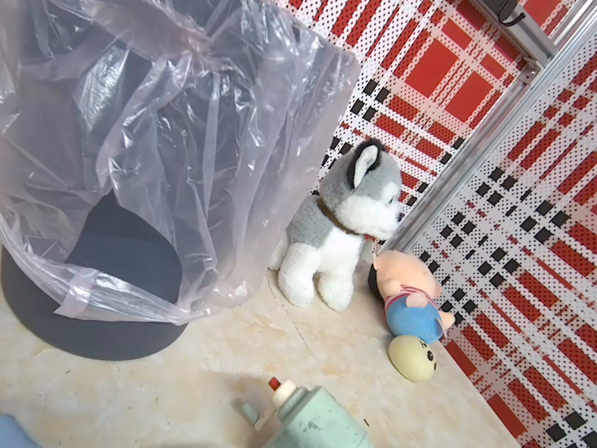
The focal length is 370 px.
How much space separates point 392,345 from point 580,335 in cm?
31.0

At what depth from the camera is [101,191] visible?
0.181m

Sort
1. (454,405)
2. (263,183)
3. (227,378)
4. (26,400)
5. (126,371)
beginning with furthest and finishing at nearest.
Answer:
(454,405) → (227,378) → (126,371) → (26,400) → (263,183)

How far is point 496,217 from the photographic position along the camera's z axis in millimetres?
799

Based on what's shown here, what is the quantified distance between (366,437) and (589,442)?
1.717 ft

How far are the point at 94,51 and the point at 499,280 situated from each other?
2.558 ft

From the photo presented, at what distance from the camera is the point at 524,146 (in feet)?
2.610

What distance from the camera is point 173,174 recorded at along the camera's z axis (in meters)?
0.195

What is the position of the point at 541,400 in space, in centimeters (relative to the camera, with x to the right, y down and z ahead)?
(39.8, 28.1, 67.1)

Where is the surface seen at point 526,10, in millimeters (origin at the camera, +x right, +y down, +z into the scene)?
(365, -323, 718)

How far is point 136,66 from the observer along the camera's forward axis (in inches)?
6.91

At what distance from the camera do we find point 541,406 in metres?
0.667

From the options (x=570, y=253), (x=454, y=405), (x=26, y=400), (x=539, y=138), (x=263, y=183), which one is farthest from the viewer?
(x=539, y=138)

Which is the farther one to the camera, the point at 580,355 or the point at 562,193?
the point at 562,193

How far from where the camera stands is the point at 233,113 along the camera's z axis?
0.193 m

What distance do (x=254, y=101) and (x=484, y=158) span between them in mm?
756

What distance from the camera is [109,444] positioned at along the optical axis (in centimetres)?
25.4

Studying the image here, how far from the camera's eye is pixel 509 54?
76.0 cm

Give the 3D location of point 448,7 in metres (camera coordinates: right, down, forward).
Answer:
(0.222, -0.307, 0.654)

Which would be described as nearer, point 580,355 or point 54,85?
point 54,85

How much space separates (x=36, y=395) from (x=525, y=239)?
0.792 m

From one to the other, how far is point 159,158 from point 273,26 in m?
0.079

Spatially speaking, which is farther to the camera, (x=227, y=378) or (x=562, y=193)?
(x=562, y=193)
